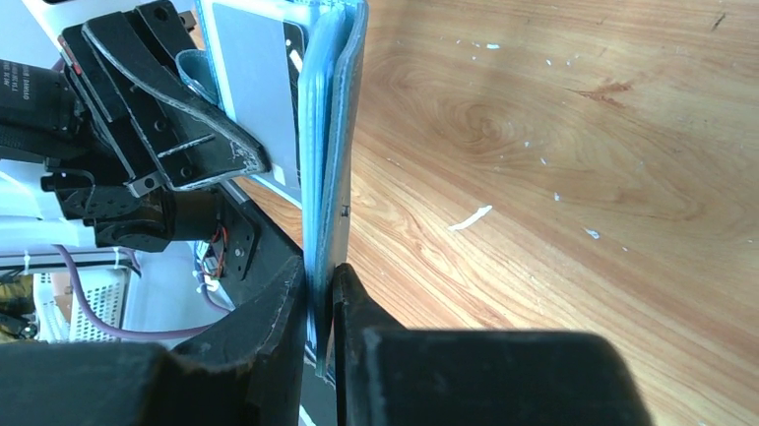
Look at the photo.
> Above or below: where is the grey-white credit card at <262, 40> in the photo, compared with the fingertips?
The grey-white credit card at <262, 40> appears above the fingertips in the photo.
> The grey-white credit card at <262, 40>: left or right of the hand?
Left, I think.
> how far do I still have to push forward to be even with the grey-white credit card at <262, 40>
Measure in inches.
2.9 in from the fingertips.
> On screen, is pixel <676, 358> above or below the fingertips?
In the image, pixel <676, 358> is below the fingertips.
